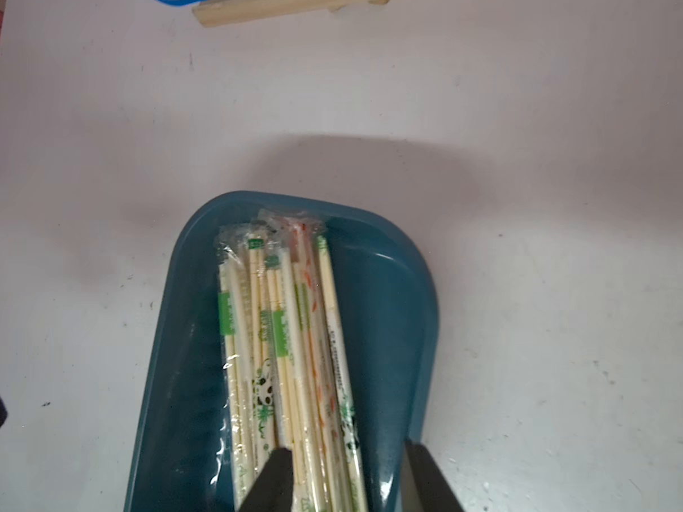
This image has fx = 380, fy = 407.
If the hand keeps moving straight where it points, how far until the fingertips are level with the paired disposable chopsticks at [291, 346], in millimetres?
About 127 millimetres, forward only.
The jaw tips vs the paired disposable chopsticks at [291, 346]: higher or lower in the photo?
In the photo, the jaw tips appear lower than the paired disposable chopsticks at [291, 346].
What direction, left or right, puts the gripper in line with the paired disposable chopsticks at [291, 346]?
I'd say left.
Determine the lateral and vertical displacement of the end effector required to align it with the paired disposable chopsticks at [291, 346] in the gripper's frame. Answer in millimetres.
You'd move 41 millimetres to the left and 70 millimetres down.
